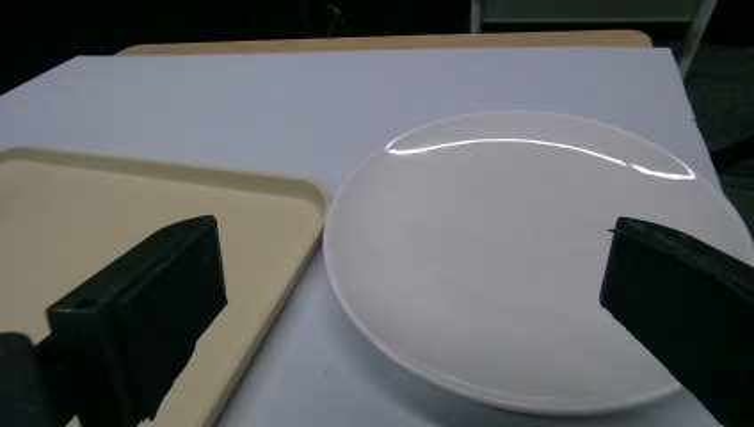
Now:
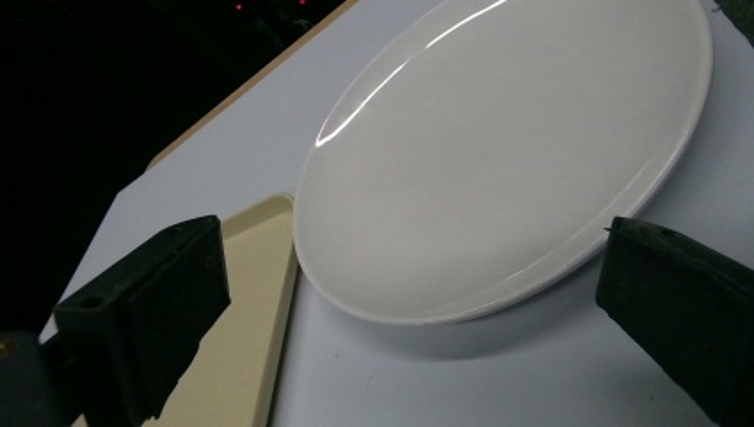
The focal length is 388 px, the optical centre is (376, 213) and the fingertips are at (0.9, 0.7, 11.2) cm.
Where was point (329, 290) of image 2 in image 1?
[348, 300]
